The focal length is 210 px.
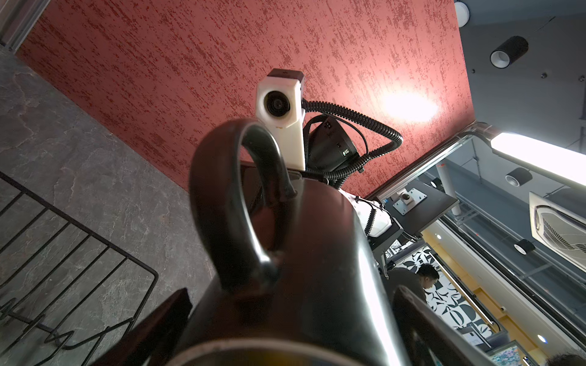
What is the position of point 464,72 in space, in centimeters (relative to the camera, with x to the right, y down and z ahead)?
(58.3, -34.1, 68.7)

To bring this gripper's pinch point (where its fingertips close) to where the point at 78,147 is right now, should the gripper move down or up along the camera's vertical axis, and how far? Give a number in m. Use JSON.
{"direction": "up", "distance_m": 0.120}

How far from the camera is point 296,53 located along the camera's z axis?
1.900ft

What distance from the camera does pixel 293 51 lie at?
1.884 ft

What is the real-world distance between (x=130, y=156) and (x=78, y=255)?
28.0 cm

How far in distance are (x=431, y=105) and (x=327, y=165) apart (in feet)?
2.252

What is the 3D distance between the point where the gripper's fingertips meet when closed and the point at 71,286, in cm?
40.5

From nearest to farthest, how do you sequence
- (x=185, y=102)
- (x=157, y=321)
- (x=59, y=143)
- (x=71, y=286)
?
(x=157, y=321), (x=71, y=286), (x=59, y=143), (x=185, y=102)

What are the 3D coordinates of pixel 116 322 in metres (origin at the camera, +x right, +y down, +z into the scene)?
(-0.279, 0.211, 0.329)

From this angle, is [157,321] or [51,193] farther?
[51,193]

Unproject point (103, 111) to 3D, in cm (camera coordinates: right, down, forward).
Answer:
(-52.0, -18.2, 57.0)

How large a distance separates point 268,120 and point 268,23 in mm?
495

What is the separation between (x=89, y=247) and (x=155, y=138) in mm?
357

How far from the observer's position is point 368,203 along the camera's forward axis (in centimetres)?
42.6

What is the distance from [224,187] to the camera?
0.058 meters

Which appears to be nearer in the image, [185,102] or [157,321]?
[157,321]

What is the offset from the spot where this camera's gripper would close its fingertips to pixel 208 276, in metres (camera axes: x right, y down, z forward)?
(-0.211, 0.180, 0.439)

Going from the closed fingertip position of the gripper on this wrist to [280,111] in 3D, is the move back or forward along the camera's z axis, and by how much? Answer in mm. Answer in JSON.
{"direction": "forward", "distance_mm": 75}

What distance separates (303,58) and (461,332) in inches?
174.38

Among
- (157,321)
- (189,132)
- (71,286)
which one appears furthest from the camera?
(189,132)

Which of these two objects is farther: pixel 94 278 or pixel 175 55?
pixel 175 55

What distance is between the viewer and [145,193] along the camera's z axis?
515 mm

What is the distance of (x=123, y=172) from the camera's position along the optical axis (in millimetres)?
496

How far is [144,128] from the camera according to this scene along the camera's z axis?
607mm

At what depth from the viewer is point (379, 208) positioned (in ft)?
1.520

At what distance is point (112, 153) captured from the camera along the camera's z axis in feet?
1.642

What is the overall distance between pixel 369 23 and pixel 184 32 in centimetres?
49.4
